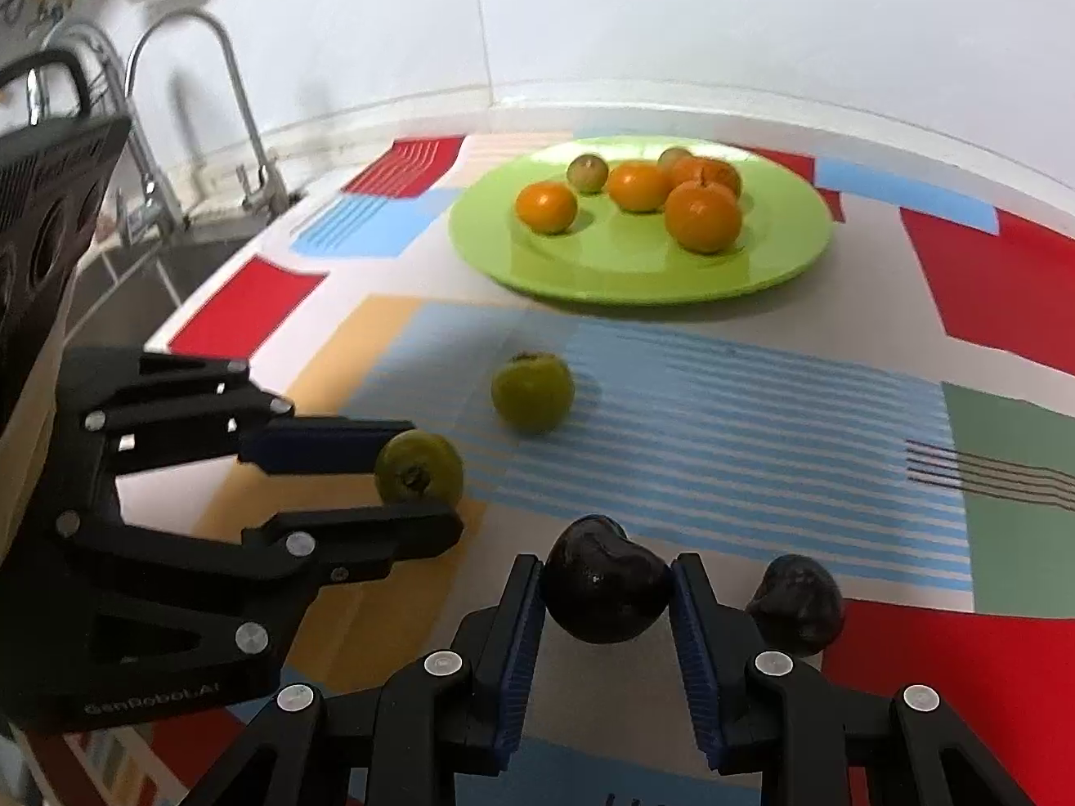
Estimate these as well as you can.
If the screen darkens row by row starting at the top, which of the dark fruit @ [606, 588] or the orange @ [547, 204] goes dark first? the orange
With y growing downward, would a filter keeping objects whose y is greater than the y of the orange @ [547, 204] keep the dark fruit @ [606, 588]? yes
